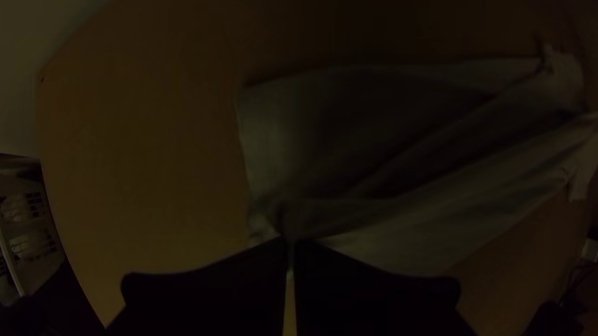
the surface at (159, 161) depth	19.2 centimeters.
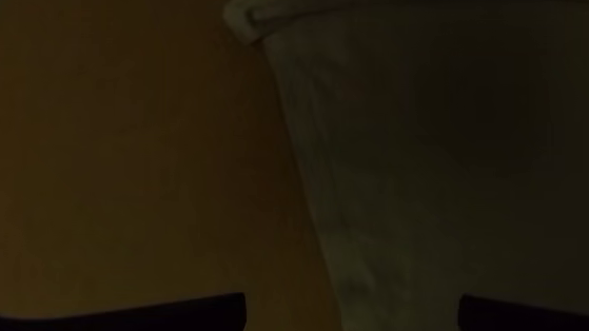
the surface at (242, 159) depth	22.8 centimeters.
